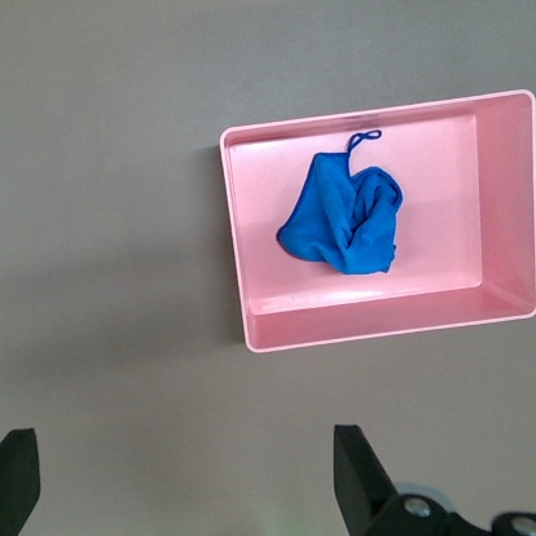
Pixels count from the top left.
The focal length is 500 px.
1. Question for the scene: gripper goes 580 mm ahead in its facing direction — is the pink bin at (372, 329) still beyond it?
no
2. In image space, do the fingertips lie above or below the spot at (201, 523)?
above
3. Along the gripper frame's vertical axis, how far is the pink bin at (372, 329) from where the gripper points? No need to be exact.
3 in down
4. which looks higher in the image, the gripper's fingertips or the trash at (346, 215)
the trash at (346, 215)
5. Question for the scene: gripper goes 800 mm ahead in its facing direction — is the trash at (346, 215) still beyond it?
no
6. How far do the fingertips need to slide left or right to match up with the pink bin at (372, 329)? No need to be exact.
7 in to the right
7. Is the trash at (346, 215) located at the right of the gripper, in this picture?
yes
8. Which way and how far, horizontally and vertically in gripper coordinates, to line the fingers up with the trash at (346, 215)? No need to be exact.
6 in to the right, 2 in up
